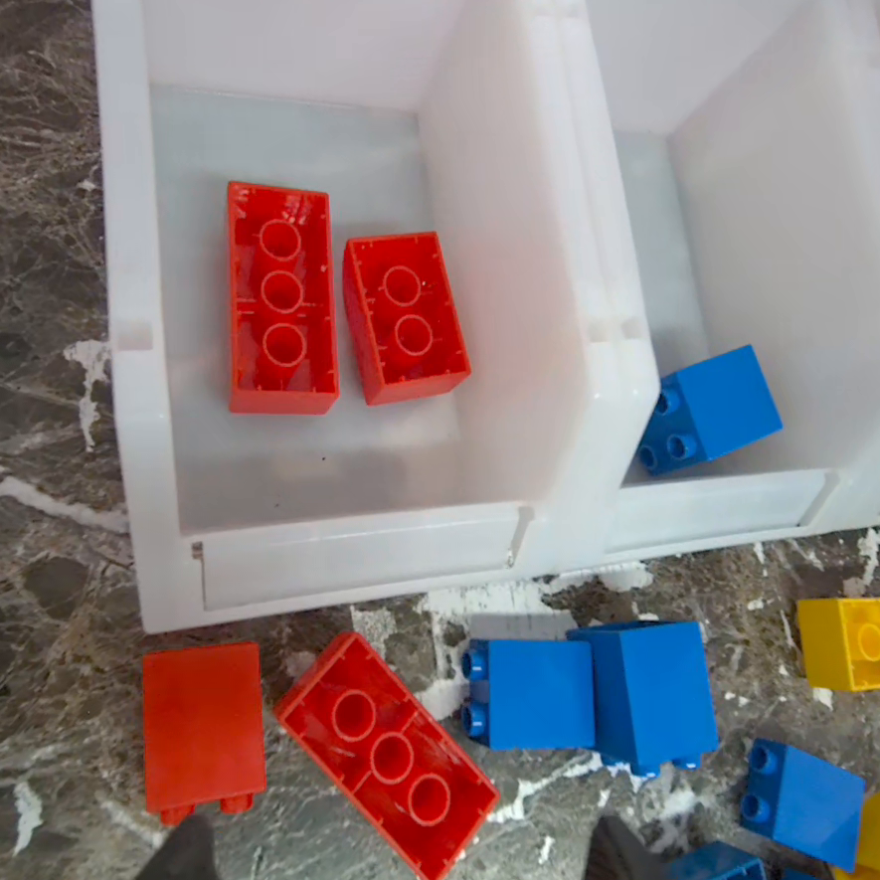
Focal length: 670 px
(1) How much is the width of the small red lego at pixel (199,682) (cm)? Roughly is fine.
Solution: around 3 cm
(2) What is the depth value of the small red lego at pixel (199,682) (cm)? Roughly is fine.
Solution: around 19 cm
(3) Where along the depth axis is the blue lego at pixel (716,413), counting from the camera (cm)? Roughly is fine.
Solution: around 24 cm
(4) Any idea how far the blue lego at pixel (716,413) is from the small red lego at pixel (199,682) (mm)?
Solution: around 190 mm
